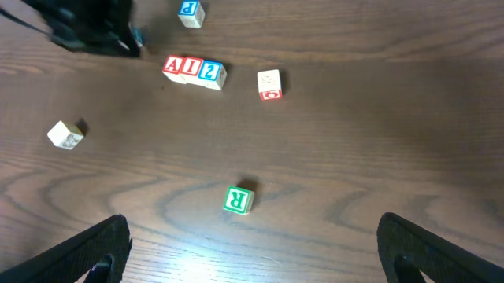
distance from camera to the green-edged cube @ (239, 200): 31.2 cm.
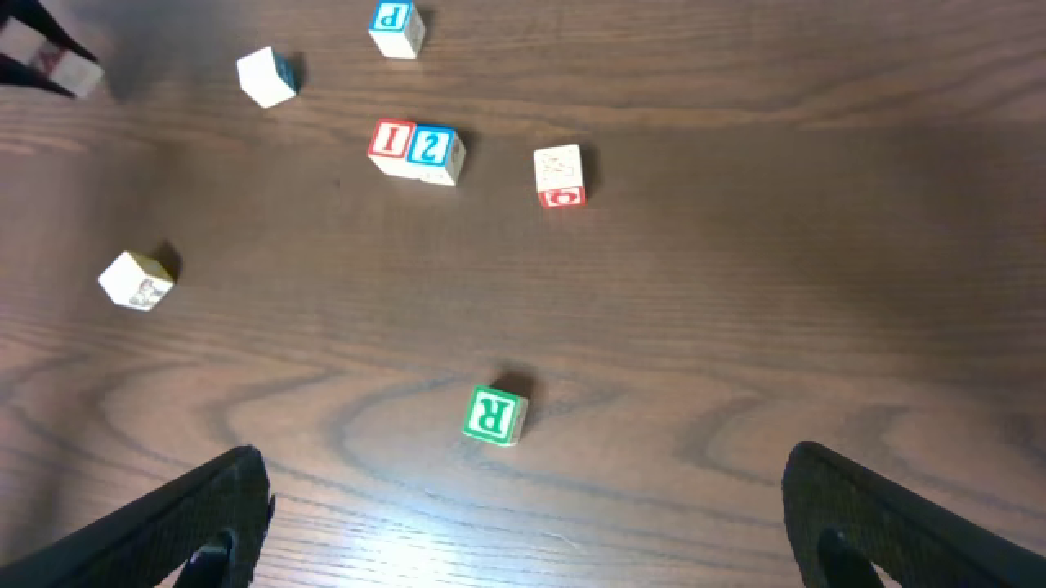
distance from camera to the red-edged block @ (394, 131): 37.6 cm.
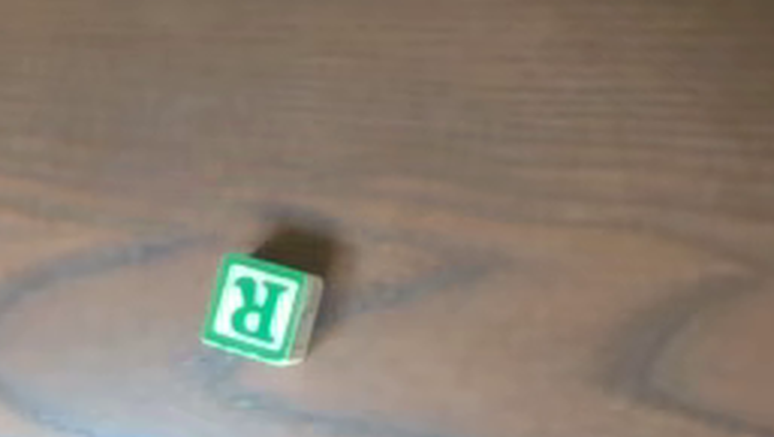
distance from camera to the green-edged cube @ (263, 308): 31.3 cm.
